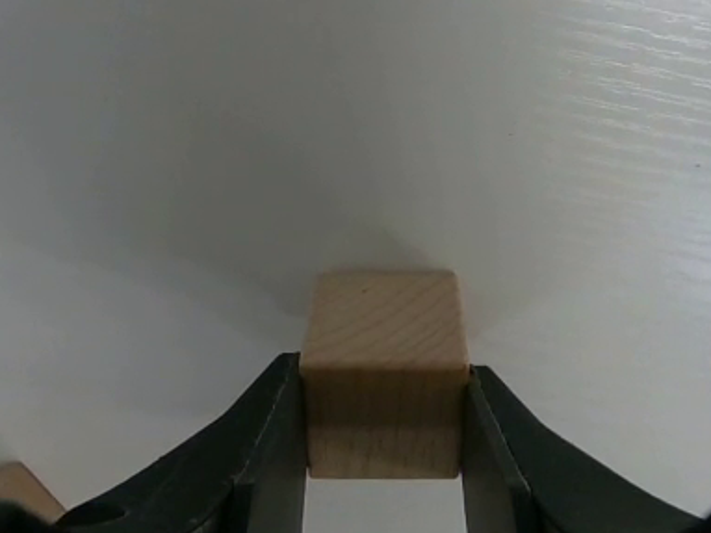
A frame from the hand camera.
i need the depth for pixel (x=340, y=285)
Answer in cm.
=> Approx. 14.6 cm
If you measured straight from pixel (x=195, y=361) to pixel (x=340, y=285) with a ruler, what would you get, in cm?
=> Approx. 4.6 cm
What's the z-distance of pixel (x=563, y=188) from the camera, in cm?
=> Approx. 13.5 cm
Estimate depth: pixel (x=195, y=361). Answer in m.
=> Approx. 0.170 m
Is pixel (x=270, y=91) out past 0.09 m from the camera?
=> Yes
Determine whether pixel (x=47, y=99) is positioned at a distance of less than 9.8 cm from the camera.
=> No
